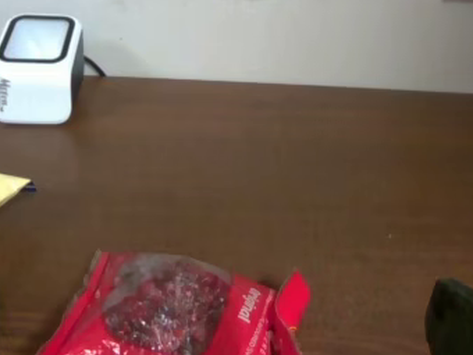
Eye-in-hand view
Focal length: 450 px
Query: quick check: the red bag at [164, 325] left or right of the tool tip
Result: left
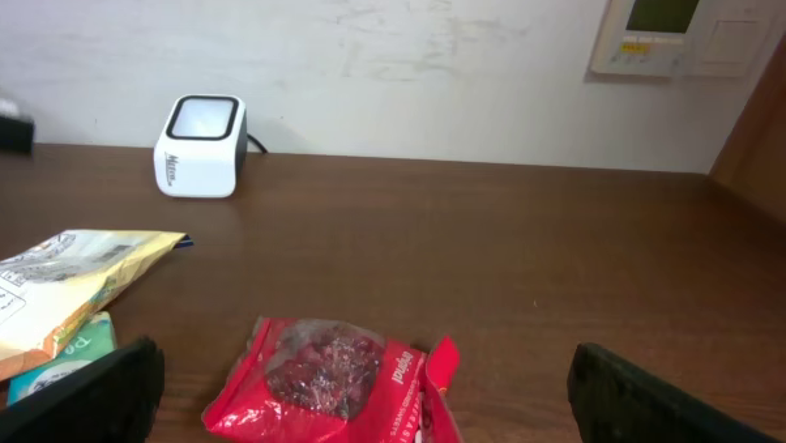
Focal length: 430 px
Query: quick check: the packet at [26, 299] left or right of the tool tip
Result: left
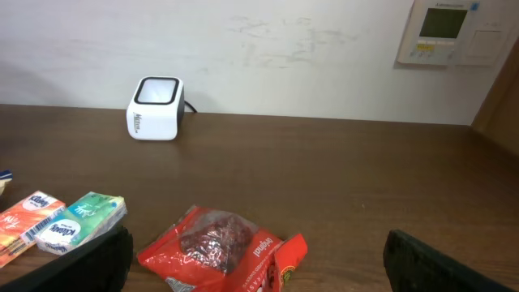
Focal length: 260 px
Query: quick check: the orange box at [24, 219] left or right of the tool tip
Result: left
